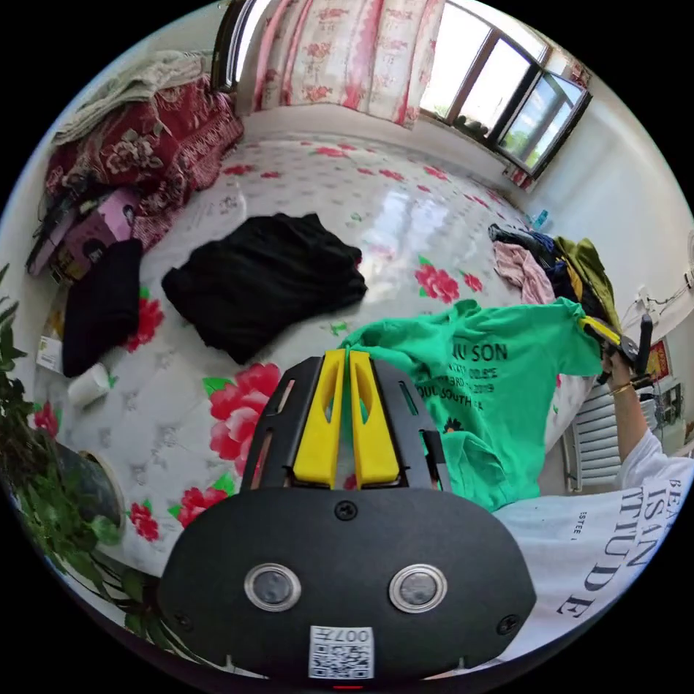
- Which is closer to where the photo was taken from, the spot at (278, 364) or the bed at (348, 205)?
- The spot at (278, 364).
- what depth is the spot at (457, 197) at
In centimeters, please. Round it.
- 101 centimeters.
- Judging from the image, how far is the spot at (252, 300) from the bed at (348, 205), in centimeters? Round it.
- 57 centimeters.
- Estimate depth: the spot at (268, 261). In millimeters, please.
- 399 millimeters.
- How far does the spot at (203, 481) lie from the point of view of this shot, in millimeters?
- 267 millimeters.
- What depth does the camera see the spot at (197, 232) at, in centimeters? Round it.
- 49 centimeters.
